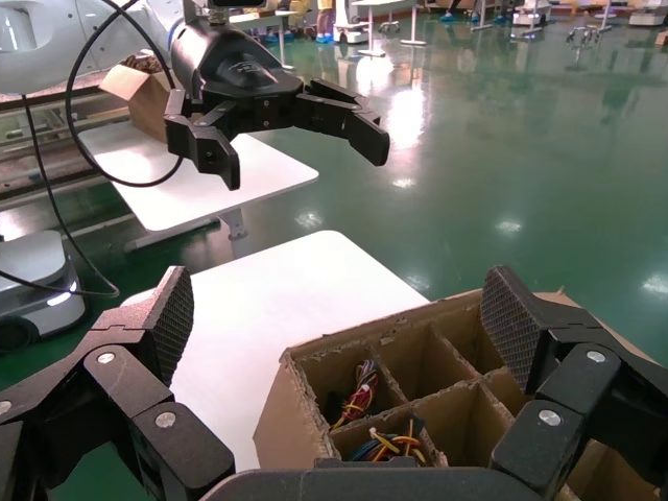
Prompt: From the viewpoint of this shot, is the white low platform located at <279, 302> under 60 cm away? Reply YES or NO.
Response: NO.

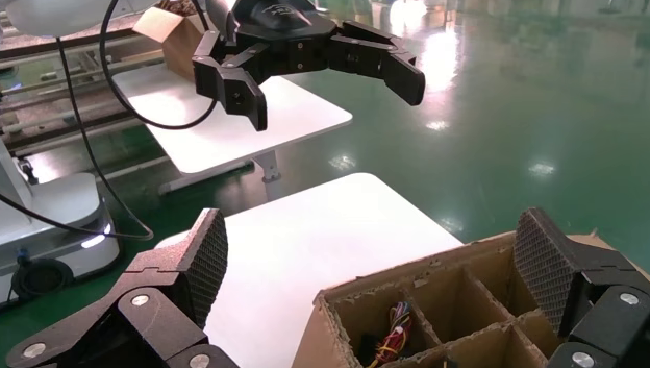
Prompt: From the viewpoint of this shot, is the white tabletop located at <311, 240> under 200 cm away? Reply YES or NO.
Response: YES.

